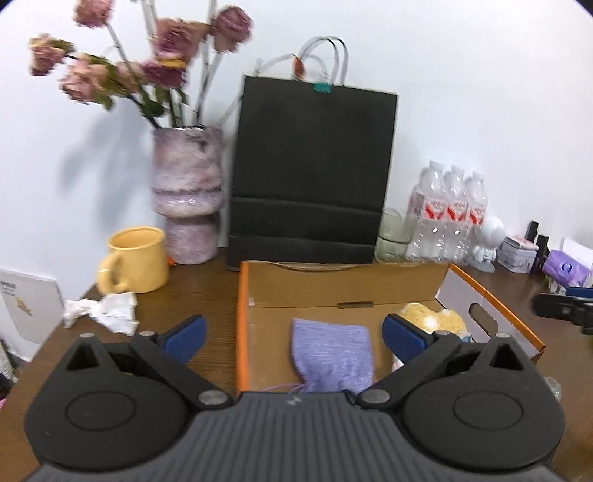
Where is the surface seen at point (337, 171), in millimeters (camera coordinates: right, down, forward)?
(67, -123, 426)

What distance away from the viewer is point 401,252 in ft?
1.768

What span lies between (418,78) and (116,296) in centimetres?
67.5

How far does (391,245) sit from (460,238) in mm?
199

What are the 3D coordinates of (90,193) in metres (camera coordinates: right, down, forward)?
(-0.480, -0.130, 0.511)

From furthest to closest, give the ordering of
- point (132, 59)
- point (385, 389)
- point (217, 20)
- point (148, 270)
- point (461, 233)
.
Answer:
point (461, 233), point (132, 59), point (148, 270), point (217, 20), point (385, 389)

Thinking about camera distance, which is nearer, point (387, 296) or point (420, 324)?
point (420, 324)

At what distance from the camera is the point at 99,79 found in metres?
0.245

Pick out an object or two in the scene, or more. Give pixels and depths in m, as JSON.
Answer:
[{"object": "yellow-and-white plush toy", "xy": [436, 317], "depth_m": 0.289}, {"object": "purple knit pouch", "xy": [332, 356], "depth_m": 0.274}, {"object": "yellow mug", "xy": [135, 260], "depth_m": 0.351}, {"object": "black paper bag", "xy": [311, 171], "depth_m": 0.426}]

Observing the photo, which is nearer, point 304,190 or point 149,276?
point 149,276

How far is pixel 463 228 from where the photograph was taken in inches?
21.55

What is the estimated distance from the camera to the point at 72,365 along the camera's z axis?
0.203ft

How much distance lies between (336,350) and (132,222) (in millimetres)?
516

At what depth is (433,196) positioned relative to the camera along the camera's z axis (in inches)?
20.26

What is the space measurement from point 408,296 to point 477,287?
4.50 inches

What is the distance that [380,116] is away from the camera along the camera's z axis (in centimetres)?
38.8

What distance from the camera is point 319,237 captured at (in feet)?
1.527

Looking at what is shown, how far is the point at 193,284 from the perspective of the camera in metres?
0.419
